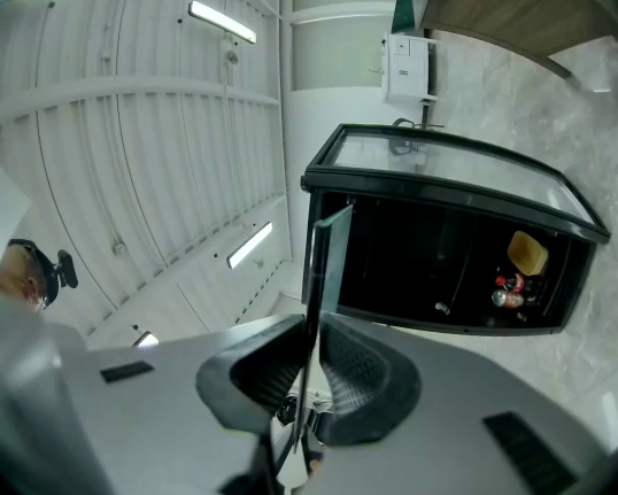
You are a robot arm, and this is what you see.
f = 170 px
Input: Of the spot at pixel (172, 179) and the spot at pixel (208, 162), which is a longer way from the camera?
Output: the spot at pixel (208, 162)
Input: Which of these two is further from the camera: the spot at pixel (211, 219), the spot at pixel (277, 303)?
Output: the spot at pixel (277, 303)
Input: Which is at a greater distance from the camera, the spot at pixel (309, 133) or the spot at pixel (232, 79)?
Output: the spot at pixel (309, 133)
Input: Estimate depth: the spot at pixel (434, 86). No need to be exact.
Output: around 1.6 m
